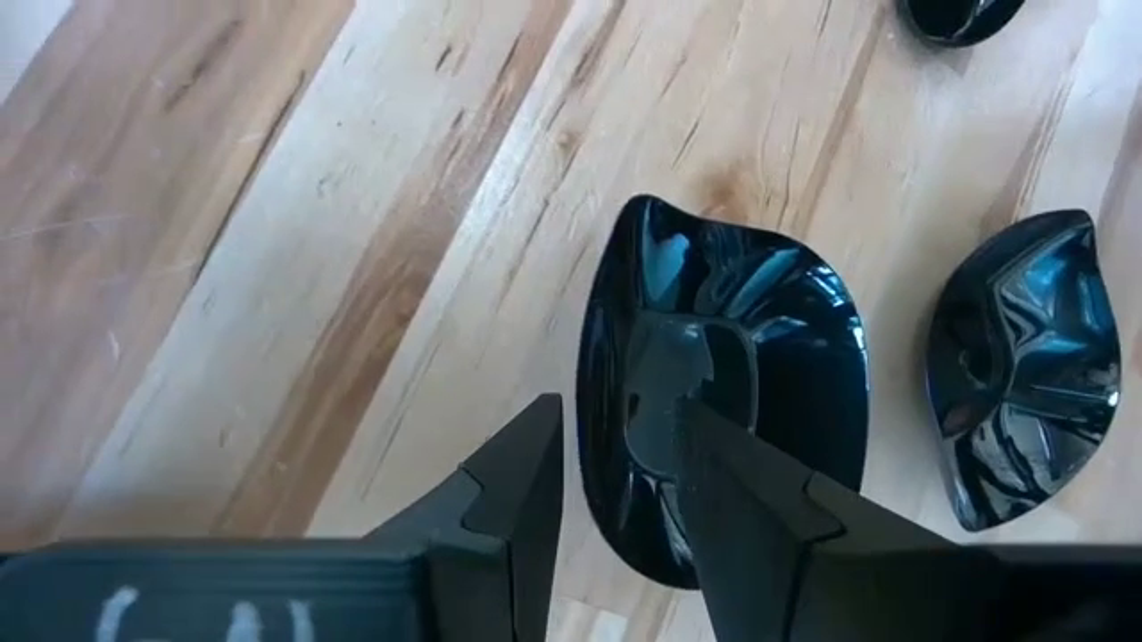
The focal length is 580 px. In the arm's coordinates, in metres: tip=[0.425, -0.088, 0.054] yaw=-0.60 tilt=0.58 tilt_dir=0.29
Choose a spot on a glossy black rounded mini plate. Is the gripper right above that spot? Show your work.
Glossy black rounded mini plate: at (1025, 362)
Going straight down, the gripper lands at: (547, 413)
Gap right in the image ≈ 0.155 m
Gap up in the image ≈ 0.015 m
Image right, in the arm's axes = (cos(yaw), sin(yaw)) = (cos(-0.60), sin(-0.60)) = (0.825, -0.565)
Image up, in the arm's axes = (-sin(yaw), cos(yaw)) = (0.565, 0.825)
Move = gap right × image right + gap up × image up = 0.155 × (0.825, -0.565) + 0.015 × (0.565, 0.825) = (0.136, -0.075) m
Target = tip + move = (0.425, -0.088) + (0.136, -0.075) = (0.561, -0.163) m
Length of the move = √(0.136² + (-0.075)²) = 0.155 m
Lined up (within 0.02 m)? 0.155 ≥ 0.02, so no
